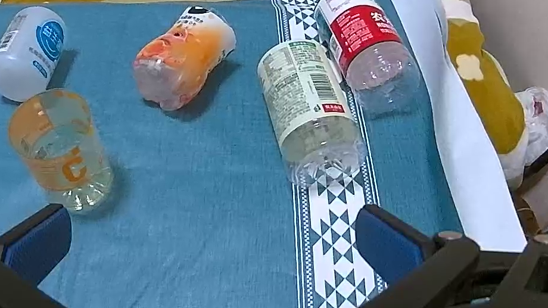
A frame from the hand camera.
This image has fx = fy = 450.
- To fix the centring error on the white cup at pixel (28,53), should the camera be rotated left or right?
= left
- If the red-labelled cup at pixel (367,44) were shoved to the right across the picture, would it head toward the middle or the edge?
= the edge
